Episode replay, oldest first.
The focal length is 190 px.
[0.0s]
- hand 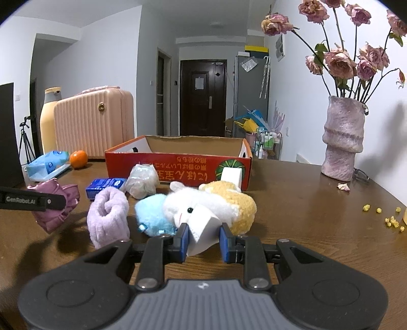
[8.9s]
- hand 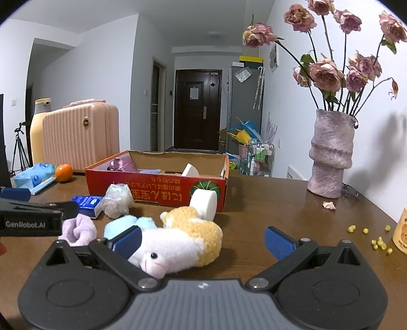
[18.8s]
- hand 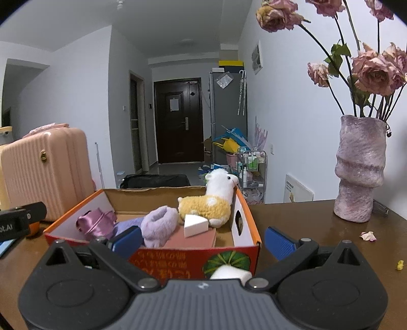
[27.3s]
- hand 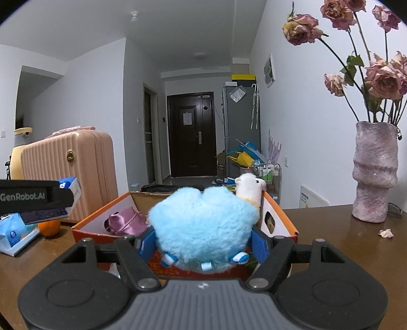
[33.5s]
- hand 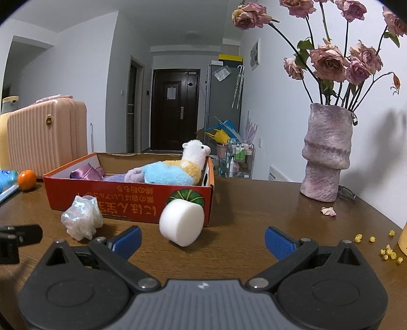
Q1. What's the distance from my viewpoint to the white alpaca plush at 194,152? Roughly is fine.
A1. 44 cm

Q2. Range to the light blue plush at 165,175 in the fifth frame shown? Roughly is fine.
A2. 30 cm

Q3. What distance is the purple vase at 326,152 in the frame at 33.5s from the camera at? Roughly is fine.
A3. 37 cm

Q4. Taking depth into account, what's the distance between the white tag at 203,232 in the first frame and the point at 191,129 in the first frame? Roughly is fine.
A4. 492 cm

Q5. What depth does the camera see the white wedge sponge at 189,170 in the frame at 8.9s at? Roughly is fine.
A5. 43 cm

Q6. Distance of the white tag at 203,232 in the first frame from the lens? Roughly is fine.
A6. 13 cm

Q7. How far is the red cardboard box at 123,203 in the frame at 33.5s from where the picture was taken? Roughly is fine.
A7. 28 cm

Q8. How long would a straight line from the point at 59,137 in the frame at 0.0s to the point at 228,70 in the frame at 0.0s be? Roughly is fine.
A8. 454 cm

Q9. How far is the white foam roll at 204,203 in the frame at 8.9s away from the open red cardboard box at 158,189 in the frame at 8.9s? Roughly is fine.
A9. 12 cm

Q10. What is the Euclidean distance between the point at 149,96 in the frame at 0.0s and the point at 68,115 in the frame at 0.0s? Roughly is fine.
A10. 281 cm

